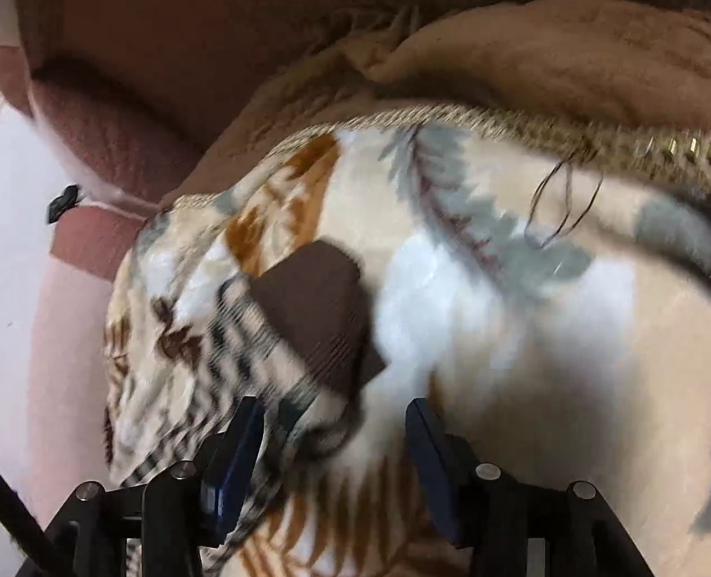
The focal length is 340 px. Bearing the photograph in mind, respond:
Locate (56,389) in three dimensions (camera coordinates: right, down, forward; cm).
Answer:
(-50.0, 15.8, 38.8)

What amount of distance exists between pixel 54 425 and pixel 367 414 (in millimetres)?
615

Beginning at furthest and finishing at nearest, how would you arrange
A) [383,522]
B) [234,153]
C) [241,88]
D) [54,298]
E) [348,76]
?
[54,298]
[241,88]
[234,153]
[348,76]
[383,522]

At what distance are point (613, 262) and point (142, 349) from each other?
398 mm

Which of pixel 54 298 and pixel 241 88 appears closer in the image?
pixel 241 88

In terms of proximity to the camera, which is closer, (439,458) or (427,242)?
(439,458)

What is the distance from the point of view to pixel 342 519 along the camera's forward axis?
12.0cm

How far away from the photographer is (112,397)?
41.2cm

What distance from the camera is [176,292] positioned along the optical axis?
0.267 m

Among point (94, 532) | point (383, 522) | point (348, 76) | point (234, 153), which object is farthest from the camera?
point (234, 153)

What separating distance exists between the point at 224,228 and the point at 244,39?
19.5cm

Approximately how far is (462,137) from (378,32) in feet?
0.379

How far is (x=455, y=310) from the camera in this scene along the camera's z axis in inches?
4.42

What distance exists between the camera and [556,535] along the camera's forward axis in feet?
0.167

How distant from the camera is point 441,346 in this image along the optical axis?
0.111m

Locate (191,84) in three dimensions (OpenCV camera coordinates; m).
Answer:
(-0.199, -0.263, 0.337)

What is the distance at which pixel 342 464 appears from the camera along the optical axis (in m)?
0.127

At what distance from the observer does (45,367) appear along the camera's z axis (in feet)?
1.262

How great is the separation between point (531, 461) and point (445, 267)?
73 millimetres

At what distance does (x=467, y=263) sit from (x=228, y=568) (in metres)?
0.230

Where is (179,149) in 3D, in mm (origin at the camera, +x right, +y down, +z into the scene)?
(-276, -230, 462)

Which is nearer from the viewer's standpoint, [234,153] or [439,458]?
[439,458]

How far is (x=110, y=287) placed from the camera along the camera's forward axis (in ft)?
1.384
